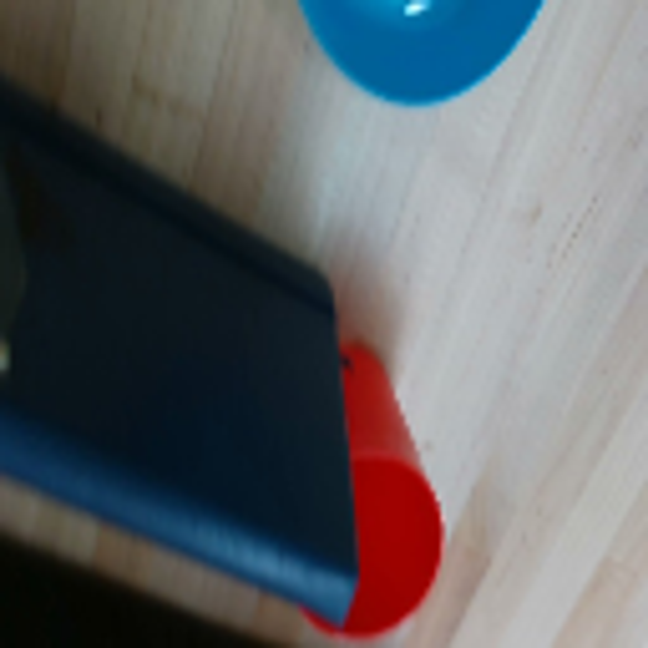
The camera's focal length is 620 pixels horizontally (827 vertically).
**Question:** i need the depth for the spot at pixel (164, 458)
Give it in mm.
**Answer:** Looks like 175 mm.

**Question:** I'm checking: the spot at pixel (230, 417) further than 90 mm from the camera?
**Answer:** yes

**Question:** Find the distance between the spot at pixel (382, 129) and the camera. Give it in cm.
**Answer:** 29.6 cm from the camera.

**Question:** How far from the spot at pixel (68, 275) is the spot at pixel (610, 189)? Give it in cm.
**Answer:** roughly 25.4 cm

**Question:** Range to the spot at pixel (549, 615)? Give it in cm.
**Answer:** That's 40.9 cm.

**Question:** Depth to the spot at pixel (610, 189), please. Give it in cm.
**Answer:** I'd estimate 31.4 cm.

